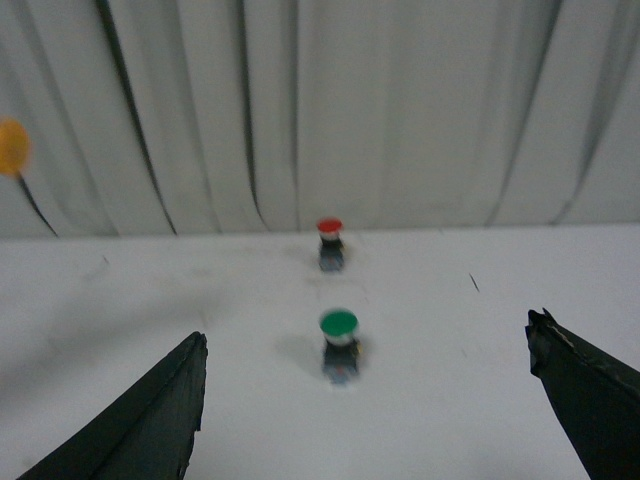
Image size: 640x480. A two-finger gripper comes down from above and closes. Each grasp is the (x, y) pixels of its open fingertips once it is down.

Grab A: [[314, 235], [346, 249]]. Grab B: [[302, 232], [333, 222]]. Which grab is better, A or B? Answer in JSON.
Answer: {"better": "A", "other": "misses"}

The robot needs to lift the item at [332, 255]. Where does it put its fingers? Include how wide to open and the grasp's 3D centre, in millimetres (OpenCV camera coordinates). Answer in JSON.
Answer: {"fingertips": [[312, 242], [349, 241]], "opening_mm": 55, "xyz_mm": [15, -4, 588]}

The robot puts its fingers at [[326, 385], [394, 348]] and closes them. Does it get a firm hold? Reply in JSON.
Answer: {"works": false, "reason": "misses"}

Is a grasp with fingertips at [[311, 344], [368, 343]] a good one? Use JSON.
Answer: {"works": true}

